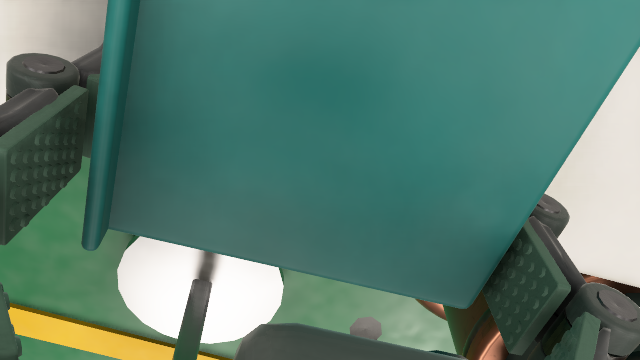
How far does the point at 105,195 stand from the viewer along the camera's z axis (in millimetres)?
115

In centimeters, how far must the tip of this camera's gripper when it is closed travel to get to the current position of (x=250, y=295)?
106.8

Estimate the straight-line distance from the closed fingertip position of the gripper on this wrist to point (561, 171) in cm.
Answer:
9.6

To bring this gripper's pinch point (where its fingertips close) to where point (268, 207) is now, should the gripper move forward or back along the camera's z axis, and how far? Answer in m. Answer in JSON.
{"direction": "back", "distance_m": 0.046}

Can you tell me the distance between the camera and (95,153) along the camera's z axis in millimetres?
108

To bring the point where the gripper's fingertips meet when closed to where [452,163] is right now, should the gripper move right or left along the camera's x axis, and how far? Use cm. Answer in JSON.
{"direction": "right", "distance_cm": 3.6}

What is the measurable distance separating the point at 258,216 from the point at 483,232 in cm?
5.4

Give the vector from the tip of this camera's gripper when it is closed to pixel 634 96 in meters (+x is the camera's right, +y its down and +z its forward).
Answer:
(0.110, -0.013, 0.006)

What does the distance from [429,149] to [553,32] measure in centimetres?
3.3

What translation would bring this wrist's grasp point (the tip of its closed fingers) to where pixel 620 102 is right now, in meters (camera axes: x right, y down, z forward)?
(0.106, -0.011, 0.007)

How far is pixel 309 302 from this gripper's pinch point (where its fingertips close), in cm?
117.7

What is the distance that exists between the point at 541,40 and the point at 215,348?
139.8cm

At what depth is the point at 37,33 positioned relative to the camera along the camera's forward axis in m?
0.162

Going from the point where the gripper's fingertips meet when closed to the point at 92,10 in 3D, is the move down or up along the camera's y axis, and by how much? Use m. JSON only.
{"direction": "up", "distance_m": 0.036}

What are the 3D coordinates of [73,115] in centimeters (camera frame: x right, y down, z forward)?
(-5.7, -1.5, 12.5)

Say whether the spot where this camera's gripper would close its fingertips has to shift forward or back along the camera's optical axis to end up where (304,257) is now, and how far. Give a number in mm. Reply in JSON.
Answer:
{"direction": "back", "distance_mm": 38}

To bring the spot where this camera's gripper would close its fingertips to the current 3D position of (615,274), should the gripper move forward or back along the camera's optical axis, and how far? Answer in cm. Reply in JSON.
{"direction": "forward", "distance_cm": 5.1}

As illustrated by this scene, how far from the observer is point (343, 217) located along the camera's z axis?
12.7 cm

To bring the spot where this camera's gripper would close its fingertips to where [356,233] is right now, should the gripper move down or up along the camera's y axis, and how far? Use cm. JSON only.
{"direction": "down", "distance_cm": 2.7}

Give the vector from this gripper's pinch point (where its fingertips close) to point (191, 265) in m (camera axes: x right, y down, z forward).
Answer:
(-0.267, 0.196, 0.972)
